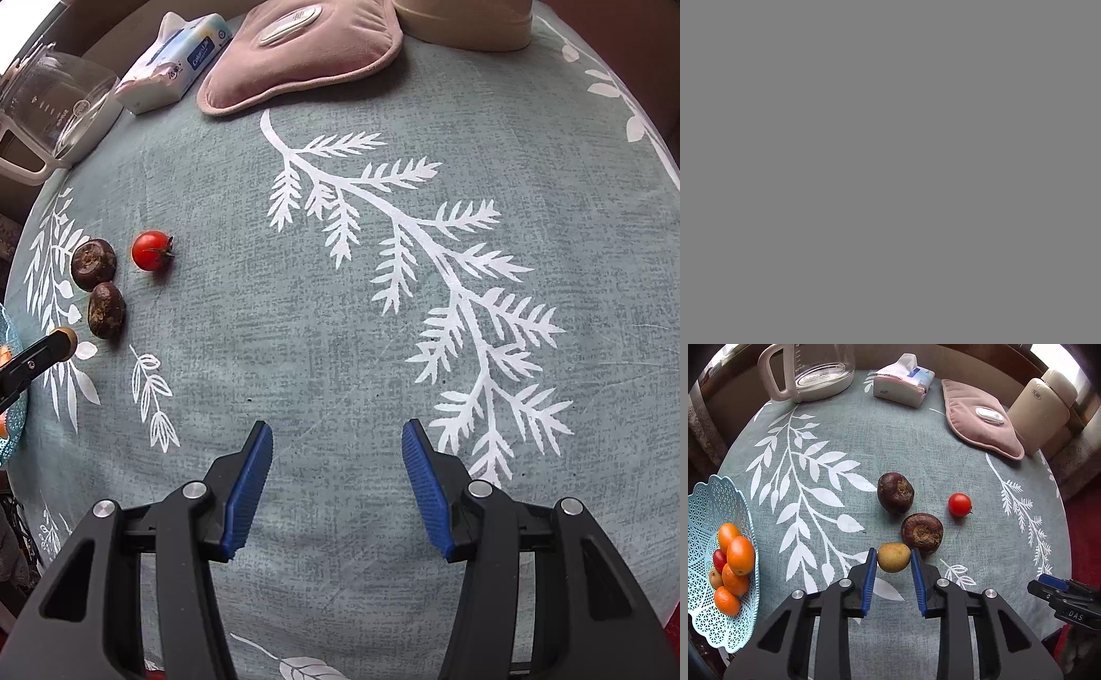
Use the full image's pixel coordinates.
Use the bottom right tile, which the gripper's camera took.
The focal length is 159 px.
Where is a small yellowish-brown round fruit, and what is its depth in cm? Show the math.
Pixel: (893, 557)
Endpoints: (894, 542), (894, 573)
Apparent span = 573 − 542 = 31 px
Real span ≈ 2.4 cm
Distance = focal length × real span / apparent span = 159 × 2.4 / 31 = 12.3 cm
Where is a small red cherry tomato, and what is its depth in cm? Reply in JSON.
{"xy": [959, 504], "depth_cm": 16.4}
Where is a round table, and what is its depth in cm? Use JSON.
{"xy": [907, 447], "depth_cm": 20.1}
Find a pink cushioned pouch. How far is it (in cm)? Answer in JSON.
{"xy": [979, 419], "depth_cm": 21.8}
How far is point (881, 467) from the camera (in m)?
0.19
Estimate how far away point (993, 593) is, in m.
0.06
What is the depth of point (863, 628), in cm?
12.8
